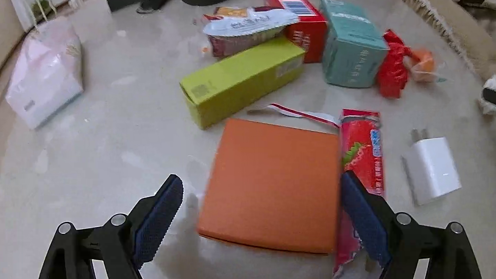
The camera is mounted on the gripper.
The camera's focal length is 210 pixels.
Operator: Would you mind estimating how wide the yellow-green carton is? (in millimetres) Roughly is fine. Format: JSON
Robot: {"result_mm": 37}
Operator: Could you estimate how far the white charger is from the camera? (in millimetres) Roughly is fine. Format: JSON
Robot: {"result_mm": 112}
Operator: Report the depth value at the pale blue box near <355, 49>. (in millimetres) Roughly is fine. Format: JSON
Robot: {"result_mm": 148}
Operator: Which is closer: the yellow-green carton, the orange box near <272, 190>? Format: JSON
Robot: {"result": "orange box"}
